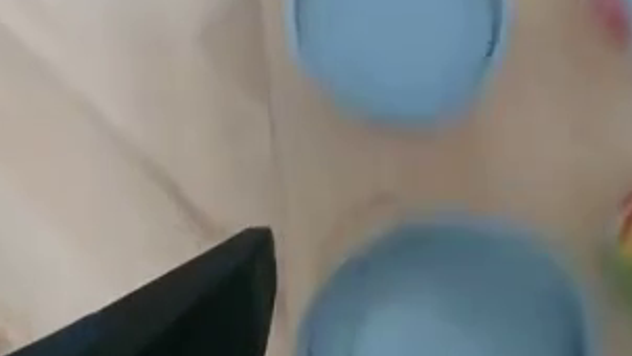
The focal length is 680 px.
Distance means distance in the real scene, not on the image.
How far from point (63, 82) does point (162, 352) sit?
0.23 metres

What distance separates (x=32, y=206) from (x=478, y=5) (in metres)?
0.19

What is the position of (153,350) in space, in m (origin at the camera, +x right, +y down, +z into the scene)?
(-0.015, 0.017, 0.071)

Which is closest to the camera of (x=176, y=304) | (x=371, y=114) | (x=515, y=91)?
(x=176, y=304)

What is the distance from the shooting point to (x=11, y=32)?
0.28m

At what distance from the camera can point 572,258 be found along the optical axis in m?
0.22

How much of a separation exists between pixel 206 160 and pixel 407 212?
0.09 metres

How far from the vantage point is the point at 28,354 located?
0.234ft

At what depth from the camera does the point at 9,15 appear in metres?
0.28

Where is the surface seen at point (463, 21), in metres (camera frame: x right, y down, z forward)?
(0.043, -0.045, 0.193)

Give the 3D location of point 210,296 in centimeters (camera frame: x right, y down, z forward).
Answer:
(-1.2, 1.4, 8.3)

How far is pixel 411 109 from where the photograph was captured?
19.5cm

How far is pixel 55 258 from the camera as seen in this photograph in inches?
11.04

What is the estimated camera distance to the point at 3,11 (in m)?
0.28

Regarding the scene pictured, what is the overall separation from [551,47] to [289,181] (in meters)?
0.10

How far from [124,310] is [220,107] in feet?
0.65

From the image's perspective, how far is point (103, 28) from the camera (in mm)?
275

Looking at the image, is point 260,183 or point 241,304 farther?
point 260,183

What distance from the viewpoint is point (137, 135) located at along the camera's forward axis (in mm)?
276

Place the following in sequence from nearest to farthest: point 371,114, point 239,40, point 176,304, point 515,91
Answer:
point 176,304
point 371,114
point 515,91
point 239,40

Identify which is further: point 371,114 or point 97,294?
point 97,294

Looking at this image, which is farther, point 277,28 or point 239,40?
point 239,40

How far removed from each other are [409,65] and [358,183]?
0.05 meters
